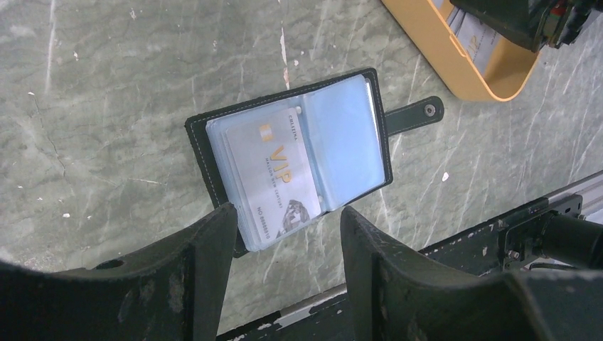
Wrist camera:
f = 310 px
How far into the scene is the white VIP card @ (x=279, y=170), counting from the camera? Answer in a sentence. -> The camera is separated from the white VIP card @ (x=279, y=170) by 217 millimeters.
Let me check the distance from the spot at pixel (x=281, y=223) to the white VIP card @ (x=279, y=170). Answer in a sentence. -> The distance of the spot at pixel (x=281, y=223) from the white VIP card @ (x=279, y=170) is about 39 millimeters.
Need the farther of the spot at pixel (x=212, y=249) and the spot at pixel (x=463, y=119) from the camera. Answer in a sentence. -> Of the spot at pixel (x=212, y=249) and the spot at pixel (x=463, y=119), the one farther from the camera is the spot at pixel (x=463, y=119).
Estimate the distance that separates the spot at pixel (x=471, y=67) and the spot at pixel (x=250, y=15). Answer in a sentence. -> Going straight from the spot at pixel (x=471, y=67) to the spot at pixel (x=250, y=15) covers 181 millimeters.
